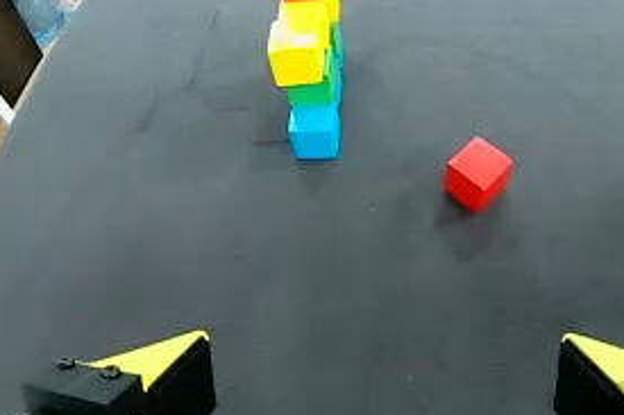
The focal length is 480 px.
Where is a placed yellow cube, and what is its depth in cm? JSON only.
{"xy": [298, 55], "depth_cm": 28.1}
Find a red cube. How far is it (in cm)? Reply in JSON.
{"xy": [479, 173], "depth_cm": 29.2}
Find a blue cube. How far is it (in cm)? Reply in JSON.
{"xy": [312, 123], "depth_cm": 31.8}
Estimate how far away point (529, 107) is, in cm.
35.8
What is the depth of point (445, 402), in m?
0.237
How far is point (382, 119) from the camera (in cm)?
35.7
